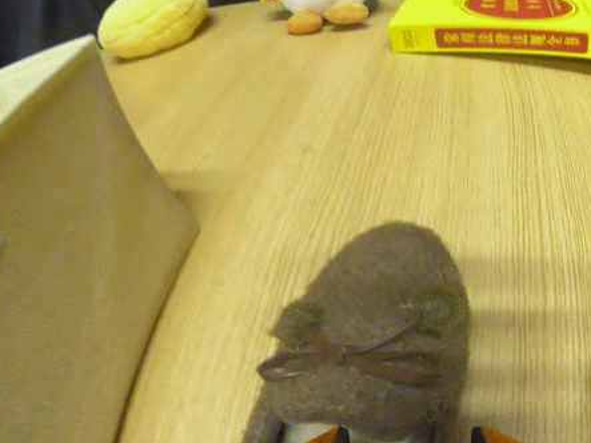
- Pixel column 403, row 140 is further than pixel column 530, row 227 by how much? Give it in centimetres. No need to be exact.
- Roughly 8 centimeters farther from the camera.
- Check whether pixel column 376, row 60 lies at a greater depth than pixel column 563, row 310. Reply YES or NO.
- YES
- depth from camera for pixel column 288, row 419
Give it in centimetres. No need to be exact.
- It's about 15 centimeters away.
